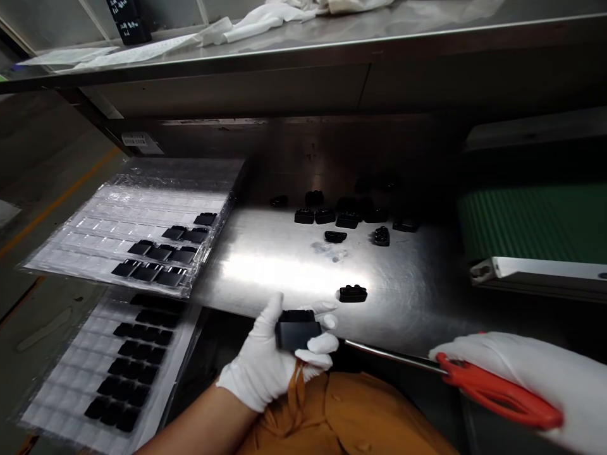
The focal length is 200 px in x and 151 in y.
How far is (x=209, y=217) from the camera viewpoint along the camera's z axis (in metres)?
0.47

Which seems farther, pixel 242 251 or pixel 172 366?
pixel 172 366

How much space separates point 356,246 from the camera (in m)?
0.54

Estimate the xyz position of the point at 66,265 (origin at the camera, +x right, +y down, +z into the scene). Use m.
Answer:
(-0.577, 0.126, 0.386)

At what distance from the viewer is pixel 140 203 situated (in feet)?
1.66

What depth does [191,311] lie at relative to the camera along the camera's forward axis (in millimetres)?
659

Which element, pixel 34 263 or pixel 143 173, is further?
pixel 143 173

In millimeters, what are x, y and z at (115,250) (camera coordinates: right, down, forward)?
(-467, 76, 420)

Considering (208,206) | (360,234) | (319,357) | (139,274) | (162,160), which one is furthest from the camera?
(162,160)

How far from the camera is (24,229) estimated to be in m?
1.45

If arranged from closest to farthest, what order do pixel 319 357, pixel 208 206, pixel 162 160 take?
pixel 319 357 < pixel 208 206 < pixel 162 160

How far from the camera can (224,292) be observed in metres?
0.45

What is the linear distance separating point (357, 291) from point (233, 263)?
0.29m

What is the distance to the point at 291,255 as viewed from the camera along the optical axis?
50.4cm

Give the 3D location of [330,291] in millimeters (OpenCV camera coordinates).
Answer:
(55, 187, 460)

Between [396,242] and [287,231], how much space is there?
0.878 ft

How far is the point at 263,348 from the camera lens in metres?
0.21

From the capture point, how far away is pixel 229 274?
472mm

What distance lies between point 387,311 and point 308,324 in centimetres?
27.3

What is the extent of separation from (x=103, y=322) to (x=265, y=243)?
32.14 inches

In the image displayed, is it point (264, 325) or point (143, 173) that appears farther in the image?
point (143, 173)

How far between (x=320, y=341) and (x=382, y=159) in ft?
2.16

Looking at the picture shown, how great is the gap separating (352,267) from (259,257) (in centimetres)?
22.2
